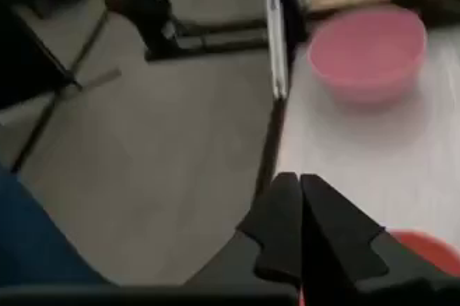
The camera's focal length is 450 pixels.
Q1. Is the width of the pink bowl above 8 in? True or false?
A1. false

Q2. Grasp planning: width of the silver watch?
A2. no silver watch visible

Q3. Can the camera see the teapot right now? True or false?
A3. false

